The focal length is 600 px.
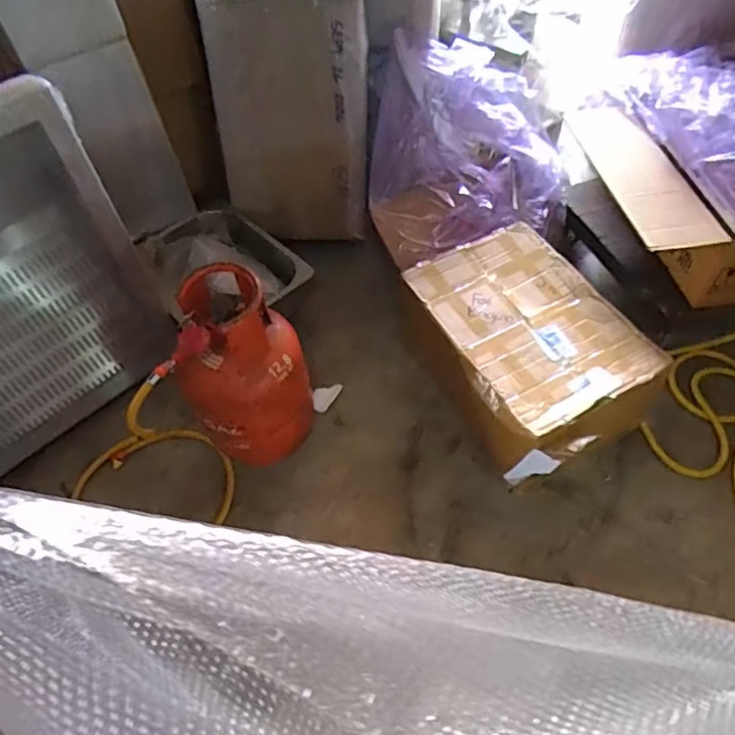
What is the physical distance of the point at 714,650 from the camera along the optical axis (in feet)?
2.147

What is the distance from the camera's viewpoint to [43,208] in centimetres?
142.7

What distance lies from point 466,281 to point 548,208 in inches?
17.64

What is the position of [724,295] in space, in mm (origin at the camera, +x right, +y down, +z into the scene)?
(907, -182, 1517)

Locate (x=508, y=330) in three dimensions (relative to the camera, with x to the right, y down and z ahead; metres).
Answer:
(0.354, -0.092, 1.496)

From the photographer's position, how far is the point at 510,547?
1467mm

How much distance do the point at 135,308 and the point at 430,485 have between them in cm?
95.3

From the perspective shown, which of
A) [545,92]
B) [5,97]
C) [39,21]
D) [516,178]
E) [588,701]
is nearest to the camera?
[588,701]

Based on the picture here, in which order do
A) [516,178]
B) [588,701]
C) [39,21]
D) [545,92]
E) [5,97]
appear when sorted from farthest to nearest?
[545,92] > [516,178] > [39,21] > [5,97] > [588,701]

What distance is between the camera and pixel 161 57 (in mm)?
1707

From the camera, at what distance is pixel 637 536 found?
1.467 m

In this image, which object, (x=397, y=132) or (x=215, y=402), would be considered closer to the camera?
(x=215, y=402)

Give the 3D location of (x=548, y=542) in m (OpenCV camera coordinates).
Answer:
(0.442, 0.428, 1.457)

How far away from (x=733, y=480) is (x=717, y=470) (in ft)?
0.152

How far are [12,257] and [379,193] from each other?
966 millimetres

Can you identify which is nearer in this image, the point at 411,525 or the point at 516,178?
the point at 411,525

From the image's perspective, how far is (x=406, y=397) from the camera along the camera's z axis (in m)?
1.661

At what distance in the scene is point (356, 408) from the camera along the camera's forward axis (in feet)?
5.536

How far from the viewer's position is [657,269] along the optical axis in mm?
1601

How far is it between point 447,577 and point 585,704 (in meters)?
0.158

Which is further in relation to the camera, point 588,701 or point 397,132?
point 397,132

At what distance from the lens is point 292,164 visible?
6.194 feet

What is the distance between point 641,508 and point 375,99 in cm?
134.5
